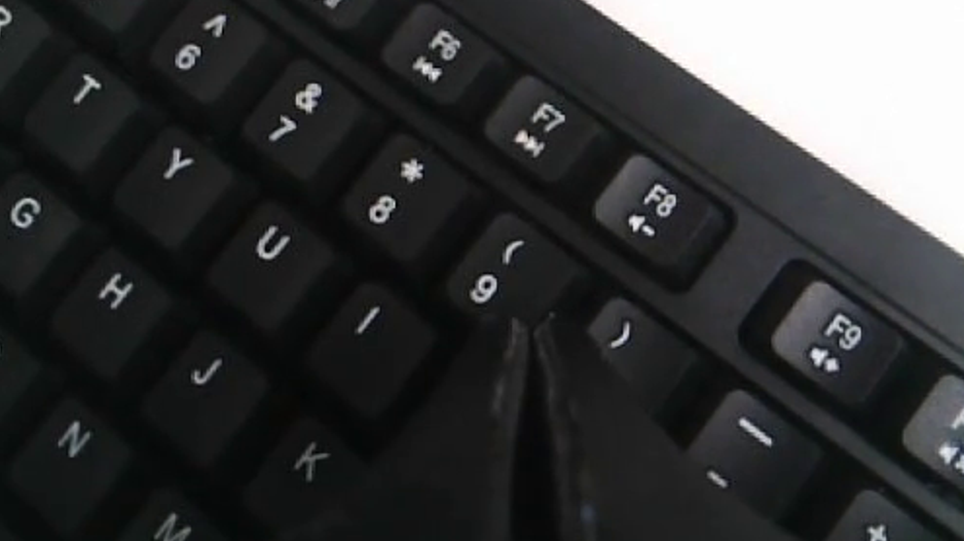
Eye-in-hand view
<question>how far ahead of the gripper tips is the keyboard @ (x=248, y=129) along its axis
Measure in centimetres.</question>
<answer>Approximately 3.2 cm</answer>
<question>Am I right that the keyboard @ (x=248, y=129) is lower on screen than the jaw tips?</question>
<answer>No</answer>
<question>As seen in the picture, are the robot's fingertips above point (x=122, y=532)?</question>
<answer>Yes</answer>
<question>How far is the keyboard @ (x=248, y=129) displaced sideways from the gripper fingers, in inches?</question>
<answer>Left by 1.6 in</answer>
